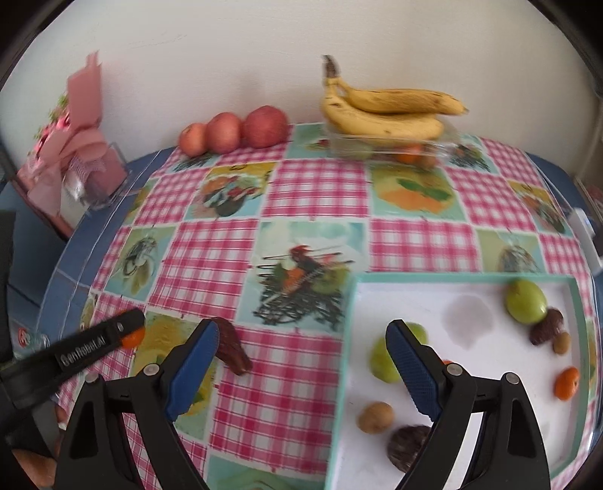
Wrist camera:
Q1. How far is the spot at pixel (430, 239) from where the picture was taken?
A1. 21.1 centimeters

Q2. Farther one, the spot at pixel (298, 119) or the spot at pixel (454, 221)?
A2. The spot at pixel (298, 119)

Q3. From the camera, how far is the spot at pixel (430, 154)?
A3. 23.2 centimeters

